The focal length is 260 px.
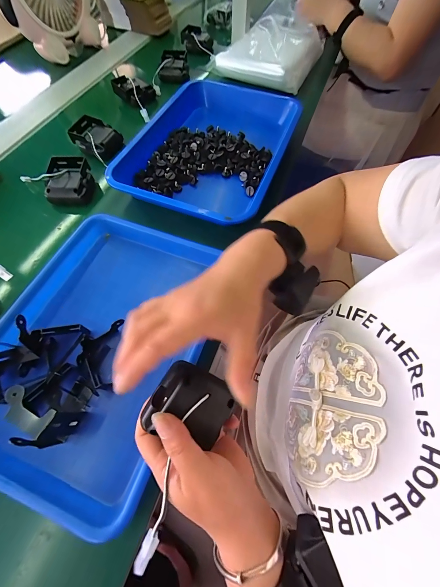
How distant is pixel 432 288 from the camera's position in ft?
0.626

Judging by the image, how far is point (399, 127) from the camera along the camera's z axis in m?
0.846

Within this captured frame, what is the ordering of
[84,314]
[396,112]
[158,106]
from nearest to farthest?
[84,314] → [158,106] → [396,112]

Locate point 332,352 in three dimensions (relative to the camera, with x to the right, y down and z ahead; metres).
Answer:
(0.109, 0.056, 0.250)

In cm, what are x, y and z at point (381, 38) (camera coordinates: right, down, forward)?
(38.3, -60.3, 56.7)

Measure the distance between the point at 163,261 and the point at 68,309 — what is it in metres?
0.162

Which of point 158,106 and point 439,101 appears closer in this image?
point 158,106

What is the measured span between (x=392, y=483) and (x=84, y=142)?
64.9 centimetres

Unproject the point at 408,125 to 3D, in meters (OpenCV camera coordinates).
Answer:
(0.655, -0.589, 0.849)

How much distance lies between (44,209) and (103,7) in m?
0.767

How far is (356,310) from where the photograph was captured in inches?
9.71

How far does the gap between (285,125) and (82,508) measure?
69.2 centimetres

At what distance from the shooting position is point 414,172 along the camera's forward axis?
23.4 centimetres

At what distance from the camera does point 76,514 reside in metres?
0.248

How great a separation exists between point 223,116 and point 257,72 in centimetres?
13.3

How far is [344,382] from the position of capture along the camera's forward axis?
23.5 centimetres

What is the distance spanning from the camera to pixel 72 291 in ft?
1.316

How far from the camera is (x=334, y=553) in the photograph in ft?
0.611

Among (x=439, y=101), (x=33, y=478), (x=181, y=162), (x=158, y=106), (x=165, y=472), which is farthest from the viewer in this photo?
(x=439, y=101)

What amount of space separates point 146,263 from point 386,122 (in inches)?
36.76

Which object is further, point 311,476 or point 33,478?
point 33,478

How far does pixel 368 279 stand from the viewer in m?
0.244

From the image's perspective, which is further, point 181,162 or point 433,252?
point 181,162
